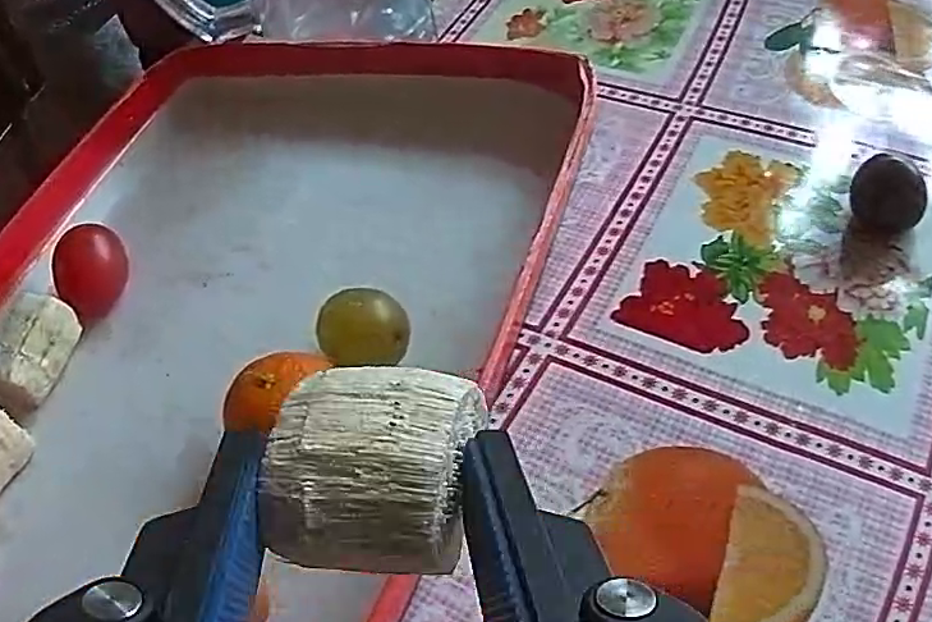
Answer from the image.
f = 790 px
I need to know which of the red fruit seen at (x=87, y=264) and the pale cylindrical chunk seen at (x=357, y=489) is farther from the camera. the red fruit
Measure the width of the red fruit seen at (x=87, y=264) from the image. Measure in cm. around 3.1 cm
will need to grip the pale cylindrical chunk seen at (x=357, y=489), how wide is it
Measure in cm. around 2.8 cm
